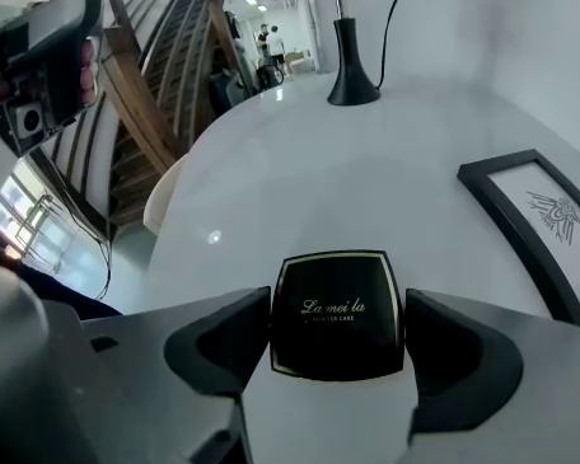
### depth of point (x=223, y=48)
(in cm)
Roughly 184.2 cm

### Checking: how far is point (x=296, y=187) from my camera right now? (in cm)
Roughly 18.0 cm

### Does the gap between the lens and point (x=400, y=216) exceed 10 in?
No

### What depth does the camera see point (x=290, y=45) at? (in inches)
Roughly 119.4 in

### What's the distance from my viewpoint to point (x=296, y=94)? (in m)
Roughly 0.360 m

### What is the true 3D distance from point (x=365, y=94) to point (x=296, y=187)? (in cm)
Roughly 22.1 cm

